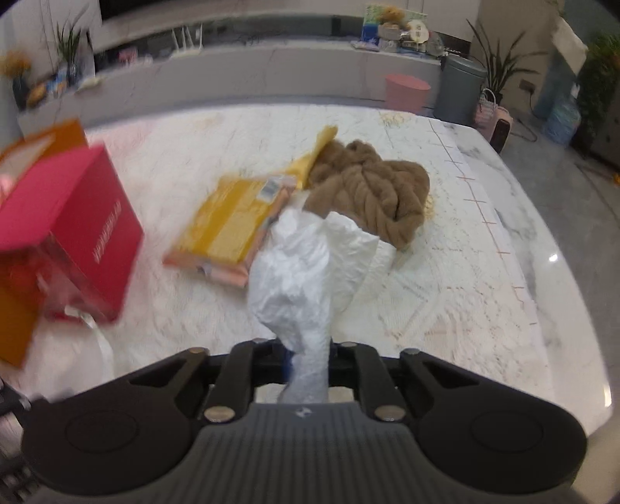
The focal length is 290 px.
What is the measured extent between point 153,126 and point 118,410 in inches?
21.18

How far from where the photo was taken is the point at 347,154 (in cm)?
27.2

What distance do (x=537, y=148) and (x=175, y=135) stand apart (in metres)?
2.043

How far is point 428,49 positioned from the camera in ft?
4.107

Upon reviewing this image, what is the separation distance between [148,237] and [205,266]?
10.1cm

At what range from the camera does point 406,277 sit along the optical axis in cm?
25.2

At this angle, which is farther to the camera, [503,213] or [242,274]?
[503,213]

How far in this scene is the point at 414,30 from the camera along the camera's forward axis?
3.872ft

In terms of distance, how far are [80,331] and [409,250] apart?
334mm

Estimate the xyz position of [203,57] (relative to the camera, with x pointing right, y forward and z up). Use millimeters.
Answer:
(-562, 1208, 1103)

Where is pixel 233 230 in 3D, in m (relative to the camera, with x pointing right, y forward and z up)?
(-0.062, 0.236, 0.025)

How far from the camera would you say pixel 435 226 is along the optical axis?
11.56 inches

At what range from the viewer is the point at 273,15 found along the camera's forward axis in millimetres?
1223

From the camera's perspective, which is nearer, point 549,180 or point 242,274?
point 242,274

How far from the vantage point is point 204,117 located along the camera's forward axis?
0.447 meters

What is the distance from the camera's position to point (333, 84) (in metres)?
1.381

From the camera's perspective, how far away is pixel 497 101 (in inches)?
51.16

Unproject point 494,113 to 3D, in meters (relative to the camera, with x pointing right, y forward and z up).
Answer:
(0.927, 1.067, 0.733)

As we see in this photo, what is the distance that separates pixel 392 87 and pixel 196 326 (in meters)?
1.314

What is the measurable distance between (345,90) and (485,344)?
1578 mm

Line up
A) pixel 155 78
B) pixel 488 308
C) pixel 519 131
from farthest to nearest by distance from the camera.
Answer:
pixel 519 131 → pixel 155 78 → pixel 488 308

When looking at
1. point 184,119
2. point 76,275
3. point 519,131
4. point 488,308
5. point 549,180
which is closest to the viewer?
point 76,275
